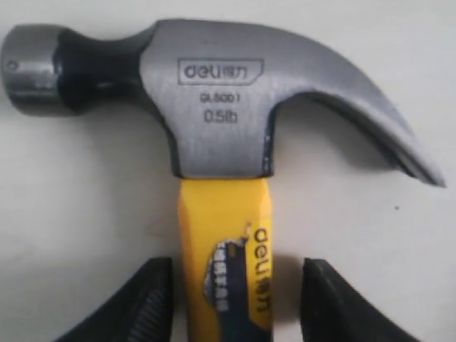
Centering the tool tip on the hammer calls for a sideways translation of 0.7 centimeters left.
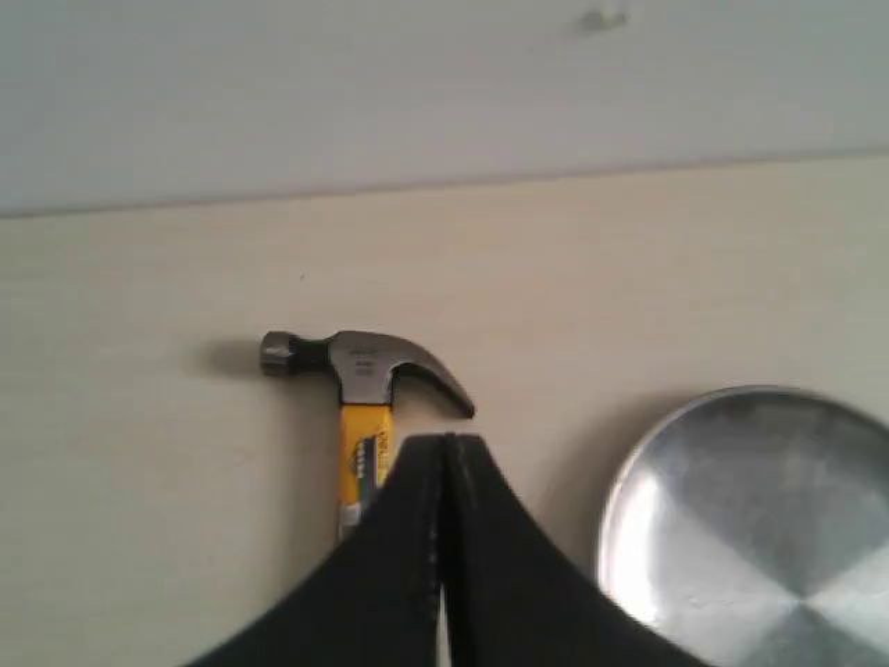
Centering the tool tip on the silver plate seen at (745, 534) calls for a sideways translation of 13.9 centimeters right.
